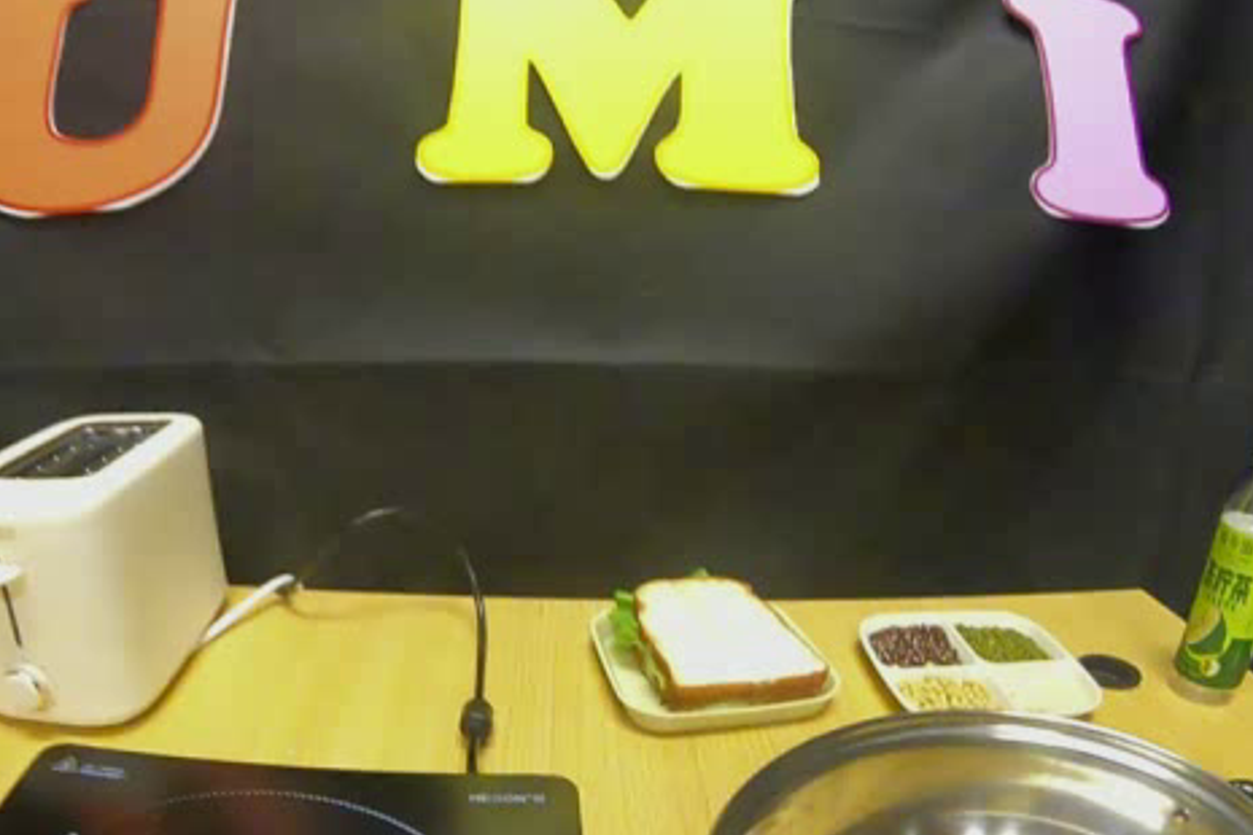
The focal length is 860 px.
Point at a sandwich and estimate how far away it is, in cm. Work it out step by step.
Pixel: (712, 642)
Endpoints: (627, 645), (796, 633)
Size in pixels = √((796 − 627)² + (645 − 633)²) = 169 px
Physical size ≈ 10.6 cm
Depth = focal length × physical size ÷ size in pixels = 860 × 10.6 ÷ 169 = 53.9 cm
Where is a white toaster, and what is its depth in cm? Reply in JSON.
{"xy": [76, 521], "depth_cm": 38.9}
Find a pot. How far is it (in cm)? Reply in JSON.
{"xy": [1046, 795], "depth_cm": 34.2}
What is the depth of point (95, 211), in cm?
61.0
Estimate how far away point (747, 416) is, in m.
0.711
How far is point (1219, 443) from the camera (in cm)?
68.2
